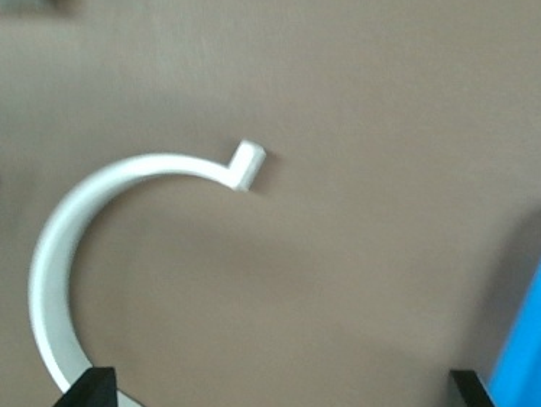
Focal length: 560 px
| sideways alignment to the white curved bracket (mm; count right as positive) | -135 |
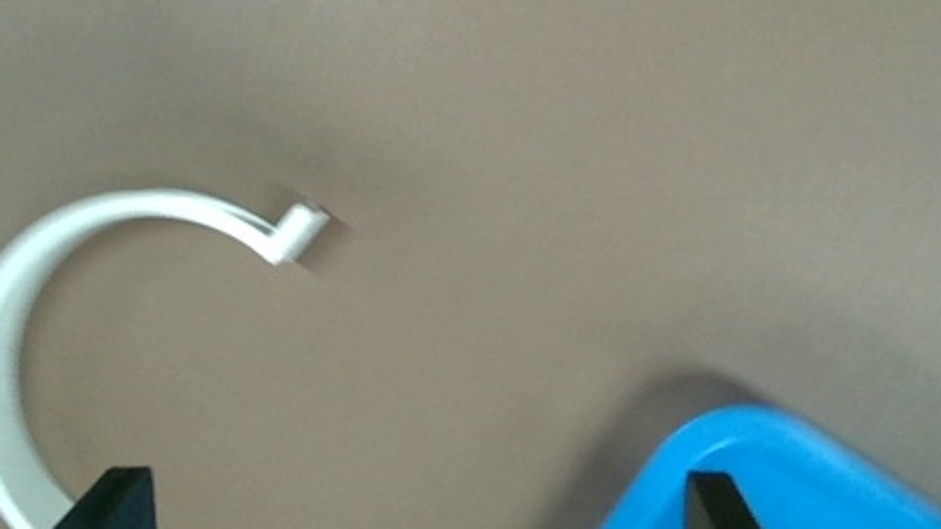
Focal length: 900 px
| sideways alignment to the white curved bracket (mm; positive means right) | -182 |
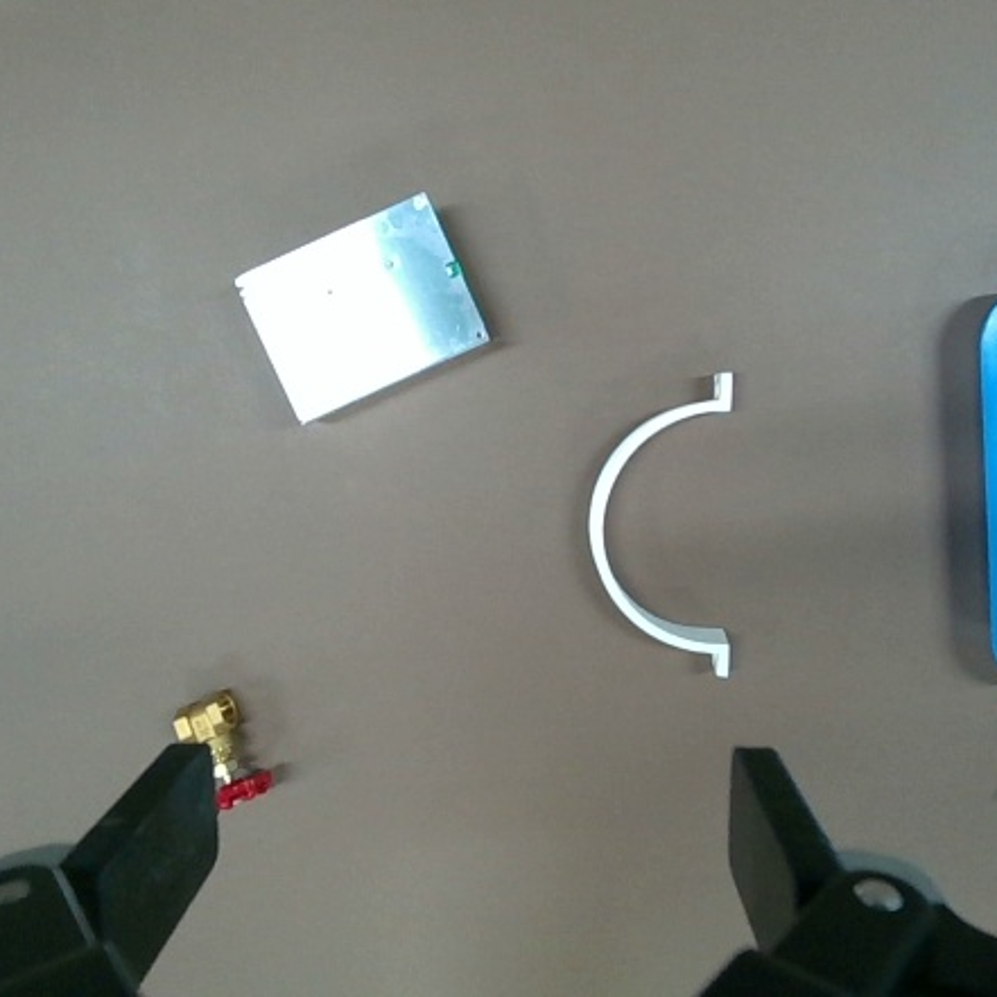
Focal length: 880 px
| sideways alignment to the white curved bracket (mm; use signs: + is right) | +126 |
